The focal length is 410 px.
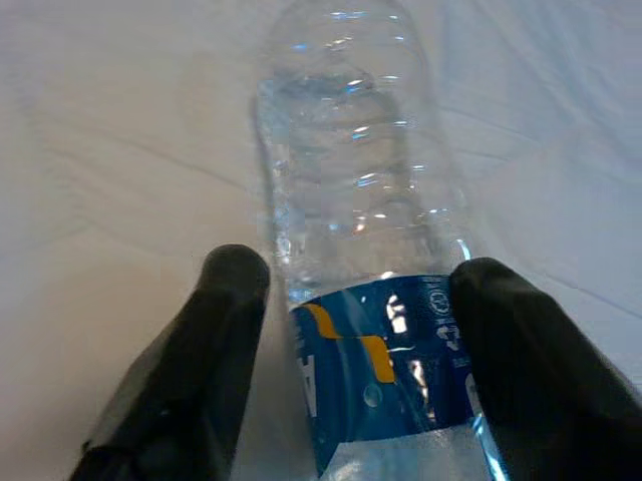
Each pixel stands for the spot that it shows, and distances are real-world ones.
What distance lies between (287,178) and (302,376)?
6.3 centimetres

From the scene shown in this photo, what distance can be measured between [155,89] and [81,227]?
2.19 inches

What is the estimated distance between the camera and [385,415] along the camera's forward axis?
0.283ft

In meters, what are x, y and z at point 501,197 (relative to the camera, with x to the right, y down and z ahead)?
(0.067, -0.017, 0.155)

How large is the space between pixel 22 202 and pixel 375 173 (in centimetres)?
10.6

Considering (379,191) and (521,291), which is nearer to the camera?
(521,291)

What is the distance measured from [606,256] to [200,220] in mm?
151

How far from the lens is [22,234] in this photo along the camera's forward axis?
0.114m

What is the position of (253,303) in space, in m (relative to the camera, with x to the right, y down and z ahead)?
(-0.015, 0.012, 0.085)

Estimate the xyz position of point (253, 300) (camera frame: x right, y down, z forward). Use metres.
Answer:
(-0.015, 0.012, 0.085)

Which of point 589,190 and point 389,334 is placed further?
point 589,190

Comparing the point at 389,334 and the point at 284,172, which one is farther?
the point at 284,172

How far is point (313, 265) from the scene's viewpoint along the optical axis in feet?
0.392

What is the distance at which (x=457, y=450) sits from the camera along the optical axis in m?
0.086

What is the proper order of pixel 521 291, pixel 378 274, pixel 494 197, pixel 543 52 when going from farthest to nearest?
pixel 543 52, pixel 494 197, pixel 378 274, pixel 521 291

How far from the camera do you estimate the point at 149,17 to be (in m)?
0.153

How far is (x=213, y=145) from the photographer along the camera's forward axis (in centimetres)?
13.6

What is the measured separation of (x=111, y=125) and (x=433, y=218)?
0.360 ft

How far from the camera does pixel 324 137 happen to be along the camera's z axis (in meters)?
0.136

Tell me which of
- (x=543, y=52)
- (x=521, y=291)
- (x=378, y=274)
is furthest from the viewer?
(x=543, y=52)

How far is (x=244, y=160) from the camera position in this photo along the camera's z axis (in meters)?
0.135

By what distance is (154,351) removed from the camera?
6.5 cm
